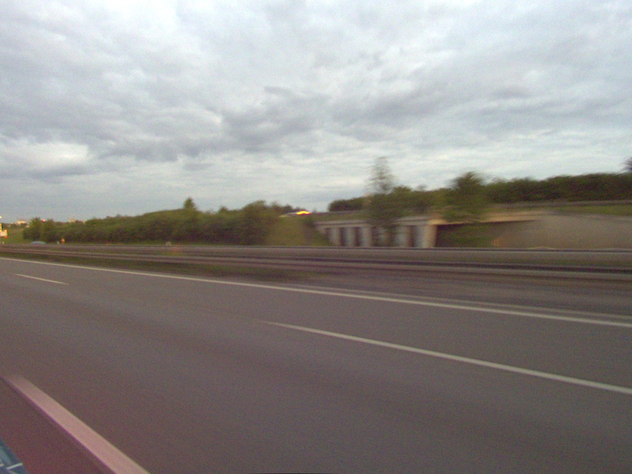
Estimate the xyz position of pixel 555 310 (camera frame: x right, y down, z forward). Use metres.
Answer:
(4.84, 1.44, 8.26)

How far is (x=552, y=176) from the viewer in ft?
217

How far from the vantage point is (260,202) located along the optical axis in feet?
245

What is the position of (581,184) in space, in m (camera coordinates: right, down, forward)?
(40.59, -7.83, 62.70)

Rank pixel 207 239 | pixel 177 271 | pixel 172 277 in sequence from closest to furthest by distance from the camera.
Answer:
1. pixel 172 277
2. pixel 177 271
3. pixel 207 239

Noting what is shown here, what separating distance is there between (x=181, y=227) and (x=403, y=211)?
43.6 m

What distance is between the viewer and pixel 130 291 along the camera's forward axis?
12.1 meters

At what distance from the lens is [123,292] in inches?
448

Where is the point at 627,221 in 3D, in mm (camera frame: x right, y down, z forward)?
(33950, -1686, 44977)

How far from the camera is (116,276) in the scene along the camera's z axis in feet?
57.9

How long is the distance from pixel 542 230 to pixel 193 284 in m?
50.3

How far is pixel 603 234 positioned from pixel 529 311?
4772 centimetres

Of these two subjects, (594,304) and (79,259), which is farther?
(79,259)

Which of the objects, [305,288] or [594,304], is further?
[305,288]

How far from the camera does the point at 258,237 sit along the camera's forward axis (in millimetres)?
57344

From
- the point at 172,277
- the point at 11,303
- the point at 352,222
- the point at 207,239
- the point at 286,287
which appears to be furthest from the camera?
the point at 207,239

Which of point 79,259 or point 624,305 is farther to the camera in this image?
point 79,259

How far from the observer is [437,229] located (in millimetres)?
63524

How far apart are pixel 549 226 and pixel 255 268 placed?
4817cm

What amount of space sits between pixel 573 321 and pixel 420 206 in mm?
50114

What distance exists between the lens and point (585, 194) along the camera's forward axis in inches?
2458

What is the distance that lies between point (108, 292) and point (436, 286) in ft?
33.1

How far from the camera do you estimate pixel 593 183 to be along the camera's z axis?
62.9m
